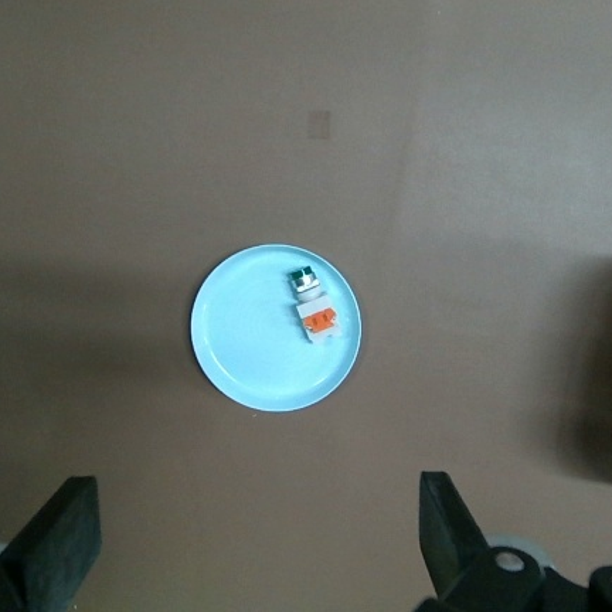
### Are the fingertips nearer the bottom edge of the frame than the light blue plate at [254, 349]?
yes

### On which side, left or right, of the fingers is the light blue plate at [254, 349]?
left

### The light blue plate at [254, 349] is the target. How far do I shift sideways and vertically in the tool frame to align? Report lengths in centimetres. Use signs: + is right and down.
(-4.0, 5.6)

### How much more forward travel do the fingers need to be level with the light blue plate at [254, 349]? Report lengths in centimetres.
44.3

